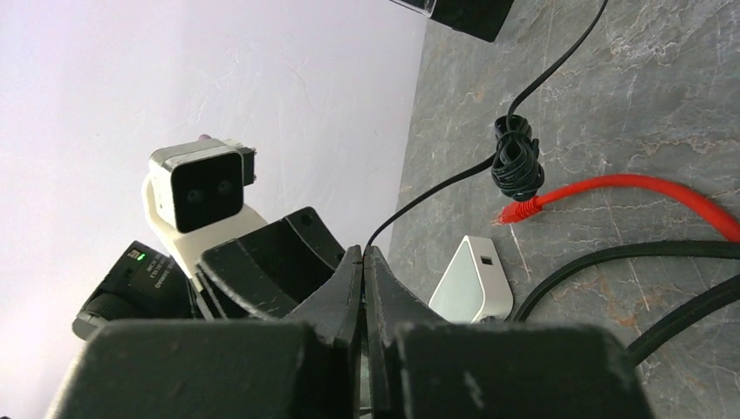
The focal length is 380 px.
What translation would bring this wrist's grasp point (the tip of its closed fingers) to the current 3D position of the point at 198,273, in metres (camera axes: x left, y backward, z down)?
(0.084, -0.040, 0.015)

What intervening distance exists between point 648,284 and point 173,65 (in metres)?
0.69

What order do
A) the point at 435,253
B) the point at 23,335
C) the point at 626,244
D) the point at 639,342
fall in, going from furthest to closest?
the point at 23,335 → the point at 435,253 → the point at 626,244 → the point at 639,342

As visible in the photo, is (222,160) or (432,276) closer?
(222,160)

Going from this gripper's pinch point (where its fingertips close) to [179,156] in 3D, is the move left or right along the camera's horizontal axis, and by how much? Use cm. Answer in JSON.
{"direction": "left", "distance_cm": 9.7}

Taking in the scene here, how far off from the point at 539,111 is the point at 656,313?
0.16m

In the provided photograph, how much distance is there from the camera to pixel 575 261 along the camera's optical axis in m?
0.21

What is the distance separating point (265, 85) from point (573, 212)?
22.13 inches

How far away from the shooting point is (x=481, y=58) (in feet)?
1.26

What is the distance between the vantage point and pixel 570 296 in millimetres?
216

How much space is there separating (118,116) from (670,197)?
0.72m

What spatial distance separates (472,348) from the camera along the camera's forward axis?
0.03 m

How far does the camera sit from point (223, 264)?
18.3 centimetres

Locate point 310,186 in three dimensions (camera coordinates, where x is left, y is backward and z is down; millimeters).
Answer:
(104, -680, -44)

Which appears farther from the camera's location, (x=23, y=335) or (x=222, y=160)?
(x=23, y=335)

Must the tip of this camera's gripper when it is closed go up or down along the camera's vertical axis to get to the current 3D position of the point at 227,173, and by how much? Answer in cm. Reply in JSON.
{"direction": "up", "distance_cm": 3.8}

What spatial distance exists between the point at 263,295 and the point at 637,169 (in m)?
0.19

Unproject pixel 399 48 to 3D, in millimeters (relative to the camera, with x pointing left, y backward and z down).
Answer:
(-56, -674, -291)

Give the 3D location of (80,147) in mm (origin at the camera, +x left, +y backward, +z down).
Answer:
(472, -613, -104)

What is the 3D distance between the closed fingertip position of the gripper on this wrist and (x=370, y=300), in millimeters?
58

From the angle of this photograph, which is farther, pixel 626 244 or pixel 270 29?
pixel 270 29

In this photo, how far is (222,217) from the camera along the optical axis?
0.22 m

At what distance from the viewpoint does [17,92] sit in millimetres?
586

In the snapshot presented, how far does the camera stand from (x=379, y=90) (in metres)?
0.68

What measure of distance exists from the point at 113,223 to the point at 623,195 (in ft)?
2.37

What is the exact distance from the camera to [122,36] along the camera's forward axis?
601 mm

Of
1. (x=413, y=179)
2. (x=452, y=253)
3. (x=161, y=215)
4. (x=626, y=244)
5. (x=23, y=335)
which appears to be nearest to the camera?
(x=626, y=244)
